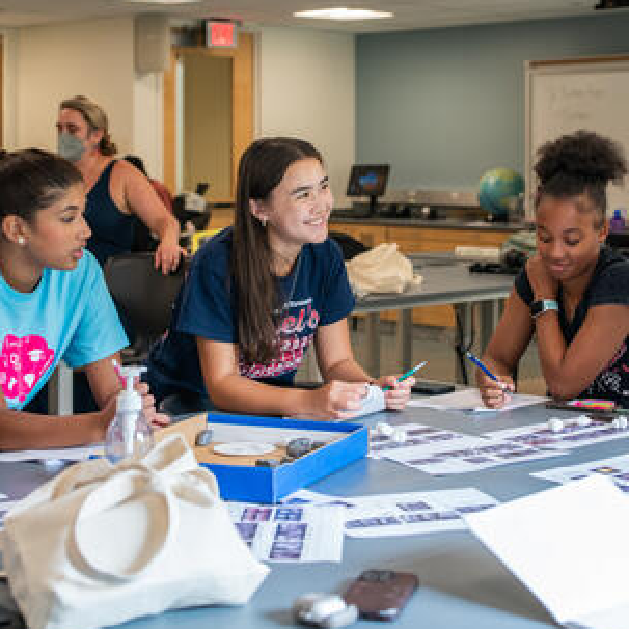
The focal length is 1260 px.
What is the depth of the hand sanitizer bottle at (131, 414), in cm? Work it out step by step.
Edges: (136, 366), (124, 460)
Physical span ≈ 14.9 cm
Span in pixels = sqrt((136 - 124)^2 + (460 - 366)^2) = 95 px
Distance = focal length * physical span / span in pixels = 1260 * 14.9 / 95 = 197.6 cm
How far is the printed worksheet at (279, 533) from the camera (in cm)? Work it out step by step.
Edges: (233, 523), (344, 525)
Physical span ≈ 15.5 cm
Span in pixels = sqrt((344 - 233)^2 + (525 - 523)^2) = 111 px
Distance = focal length * physical span / span in pixels = 1260 * 15.5 / 111 = 175.9 cm
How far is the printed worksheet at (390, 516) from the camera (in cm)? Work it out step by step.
Edges: (286, 503), (496, 500)
Physical span ≈ 31.5 cm
Span in pixels = sqrt((496 - 286)^2 + (503 - 500)^2) = 210 px
Distance = focal length * physical span / span in pixels = 1260 * 31.5 / 210 = 189.0 cm
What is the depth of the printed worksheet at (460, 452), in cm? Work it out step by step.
Edges: (378, 455), (567, 451)
Physical span ≈ 34.0 cm
Span in pixels = sqrt((567 - 378)^2 + (455 - 451)^2) = 189 px
Distance = focal length * physical span / span in pixels = 1260 * 34.0 / 189 = 226.7 cm
